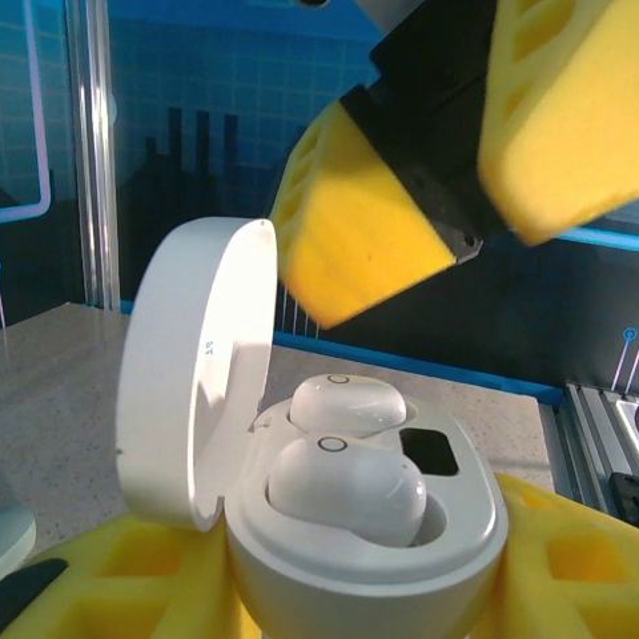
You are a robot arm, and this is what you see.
<question>The charging case at 193,325 to the white earbud at 333,479, how far?</question>
<answer>2.7 cm</answer>
<question>Need to know how long the white earbud at 333,479 is before moving on.</question>
<answer>2.1 cm</answer>
